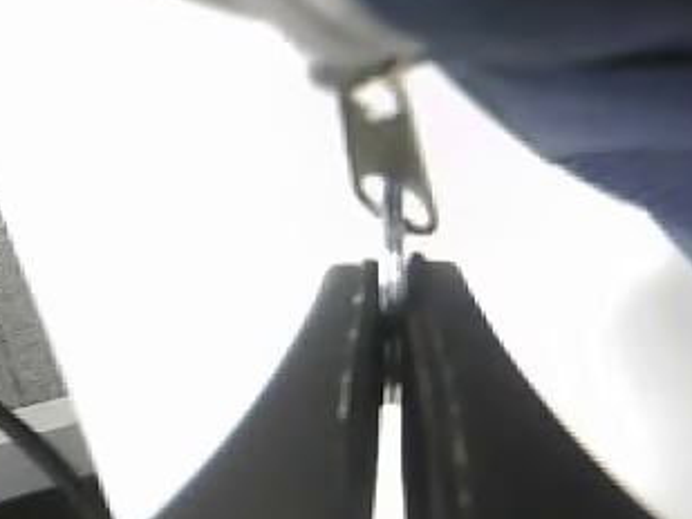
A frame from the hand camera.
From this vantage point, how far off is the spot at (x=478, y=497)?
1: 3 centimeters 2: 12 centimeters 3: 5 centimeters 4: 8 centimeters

4

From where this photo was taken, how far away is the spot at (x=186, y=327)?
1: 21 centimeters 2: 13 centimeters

1

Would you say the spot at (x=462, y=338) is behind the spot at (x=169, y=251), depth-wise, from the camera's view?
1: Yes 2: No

2

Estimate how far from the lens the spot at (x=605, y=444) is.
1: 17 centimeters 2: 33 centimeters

1

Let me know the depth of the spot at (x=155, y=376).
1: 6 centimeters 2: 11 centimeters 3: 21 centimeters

3

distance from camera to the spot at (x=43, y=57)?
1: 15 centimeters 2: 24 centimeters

2

